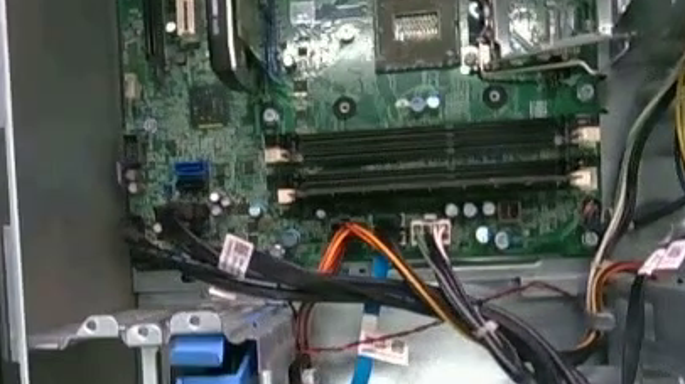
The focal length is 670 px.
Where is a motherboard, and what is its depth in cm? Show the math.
Pixel: (365, 42)
Edges: (122, 64), (598, 64)
Apparent size = 598 − 122 = 476 px
True size ≈ 24.3 cm
Distance from the camera = focal length × true size ÷ apparent size = 670 × 24.3 ÷ 476 = 34.2 cm
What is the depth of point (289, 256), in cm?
35.3
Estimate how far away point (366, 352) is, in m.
0.303
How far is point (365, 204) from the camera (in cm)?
34.2
